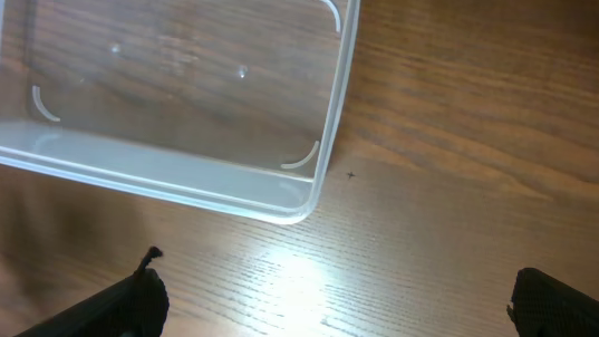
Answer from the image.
For a straight-on approach to the container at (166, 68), shift the end effector 0.151 meters left and 0.017 meters up.
The depth of the container is 0.317 meters.
